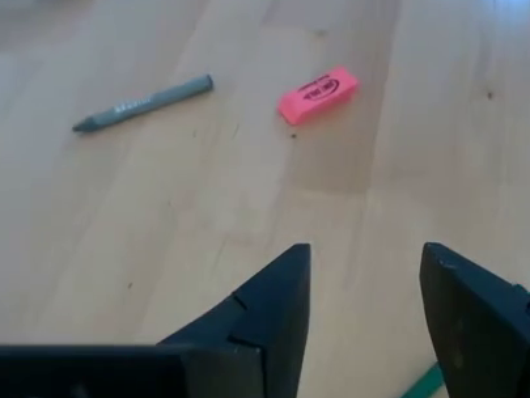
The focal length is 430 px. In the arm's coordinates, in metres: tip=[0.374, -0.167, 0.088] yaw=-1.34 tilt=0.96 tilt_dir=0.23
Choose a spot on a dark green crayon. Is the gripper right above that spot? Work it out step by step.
Dark green crayon: at (423, 389)
Where the gripper would land: (349, 363)
Error right in the image ≈ 0.031 m
Error up in the image ≈ -0.010 m
Image right, in the arm's axes = (cos(yaw), sin(yaw)) = (cos(-1.34), sin(-1.34)) = (0.229, -0.973)
Image up, in the arm's axes = (-sin(yaw), cos(yaw)) = (0.973, 0.229)
Move = error right × image right + error up × image up = 0.031 × (0.229, -0.973) + (-0.010) × (0.973, 0.229) = (-0.003, -0.032) m
Goal = tip + move = (0.374, -0.167) + (-0.003, -0.032) = (0.371, -0.199) m
Length of the move = √((-0.003)² + (-0.032)²) = 0.032 m
Lined up (within 0.02 m)? 0.032 ≥ 0.02, so no
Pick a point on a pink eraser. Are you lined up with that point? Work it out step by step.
Pink eraser: at (330, 89)
Where the gripper would land: (349, 363)
Error right in the image ≈ -0.009 m
Error up in the image ≈ 0.159 m
Image right, in the arm's axes = (cos(yaw), sin(yaw)) = (cos(-1.34), sin(-1.34)) = (0.229, -0.973)
Image up, in the arm's axes = (-sin(yaw), cos(yaw)) = (0.973, 0.229)
Move = error right × image right + error up × image up = -0.009 × (0.229, -0.973) + 0.159 × (0.973, 0.229) = (0.153, 0.045) m
Goal = tip + move = (0.374, -0.167) + (0.153, 0.045) = (0.527, -0.122) m
Length of the move = √(0.153² + 0.045²) = 0.159 m
Lined up (within 0.02 m)? 0.159 ≥ 0.02, so no
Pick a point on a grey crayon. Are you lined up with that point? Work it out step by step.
Grey crayon: at (196, 87)
Where the gripper would land: (349, 363)
Error right in the image ≈ -0.094 m
Error up in the image ≈ 0.167 m
Image right, in the arm's axes = (cos(yaw), sin(yaw)) = (cos(-1.34), sin(-1.34)) = (0.229, -0.973)
Image up, in the arm's axes = (-sin(yaw), cos(yaw)) = (0.973, 0.229)
Move = error right × image right + error up × image up = -0.094 × (0.229, -0.973) + 0.167 × (0.973, 0.229) = (0.141, 0.130) m
Goal = tip + move = (0.374, -0.167) + (0.141, 0.130) = (0.515, -0.037) m
Length of the move = √(0.141² + 0.130²) = 0.192 m
Lined up (within 0.02 m)? 0.192 ≥ 0.02, so no
